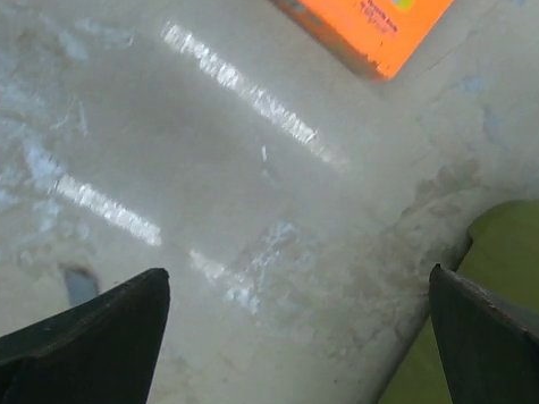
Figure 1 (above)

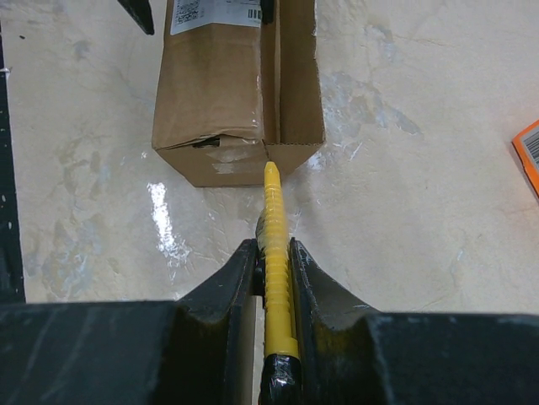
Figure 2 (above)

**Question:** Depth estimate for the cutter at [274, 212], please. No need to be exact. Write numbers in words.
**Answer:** fourteen centimetres

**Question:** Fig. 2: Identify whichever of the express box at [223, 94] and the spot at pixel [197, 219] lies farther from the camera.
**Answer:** the spot at pixel [197, 219]

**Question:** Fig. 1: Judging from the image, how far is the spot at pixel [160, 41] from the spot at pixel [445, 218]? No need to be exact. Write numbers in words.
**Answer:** twenty-five centimetres

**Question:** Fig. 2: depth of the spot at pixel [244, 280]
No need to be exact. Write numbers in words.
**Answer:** ten centimetres

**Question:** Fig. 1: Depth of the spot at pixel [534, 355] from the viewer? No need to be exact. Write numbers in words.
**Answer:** eight centimetres

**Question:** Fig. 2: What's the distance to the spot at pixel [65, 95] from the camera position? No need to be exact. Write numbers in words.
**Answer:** twenty-nine centimetres

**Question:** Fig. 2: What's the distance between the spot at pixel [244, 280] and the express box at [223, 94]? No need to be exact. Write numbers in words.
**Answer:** fourteen centimetres

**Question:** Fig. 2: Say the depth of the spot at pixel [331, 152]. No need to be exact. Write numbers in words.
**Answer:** twenty-eight centimetres

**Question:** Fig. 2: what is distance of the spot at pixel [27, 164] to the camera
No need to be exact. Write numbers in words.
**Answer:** twenty-seven centimetres

